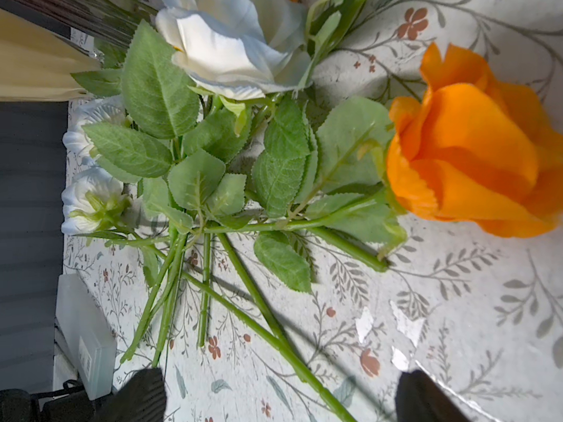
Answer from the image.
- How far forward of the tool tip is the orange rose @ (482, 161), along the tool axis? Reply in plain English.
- The approach-axis offset between the TCP and the orange rose @ (482, 161) is 3.9 cm.
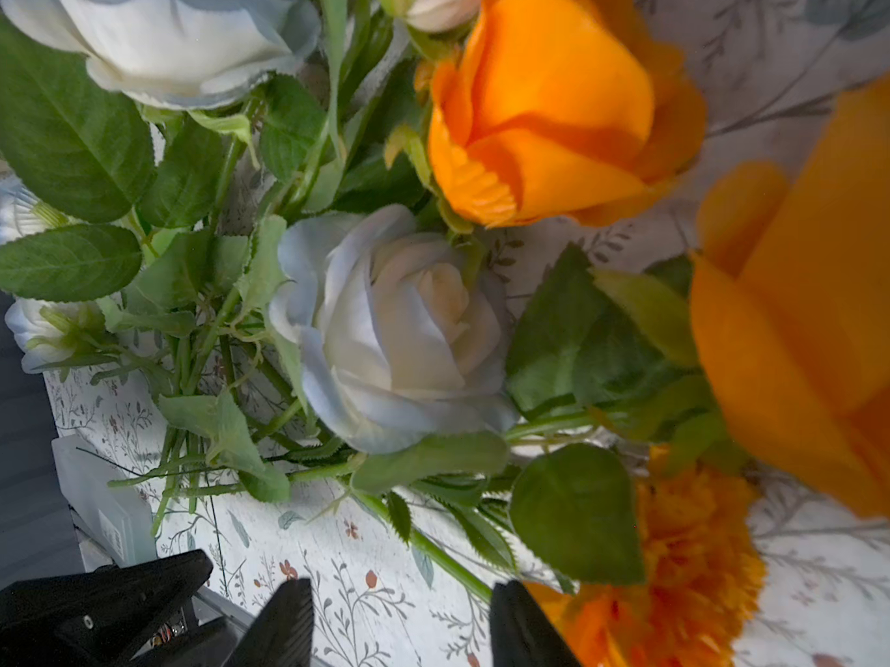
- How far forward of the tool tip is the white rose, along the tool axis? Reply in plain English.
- The approach-axis offset between the TCP and the white rose is 4.0 cm.
